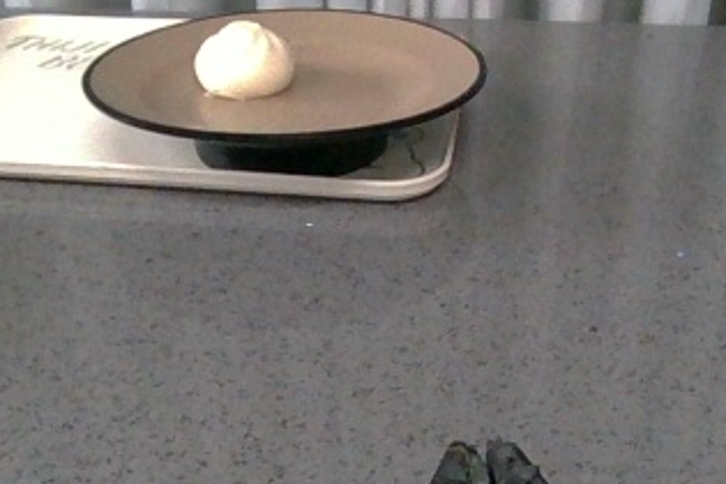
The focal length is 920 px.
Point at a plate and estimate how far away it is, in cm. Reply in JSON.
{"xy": [376, 74], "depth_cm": 57.8}
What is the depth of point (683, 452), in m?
0.319
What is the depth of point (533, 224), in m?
0.465
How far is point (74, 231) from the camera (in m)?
0.456
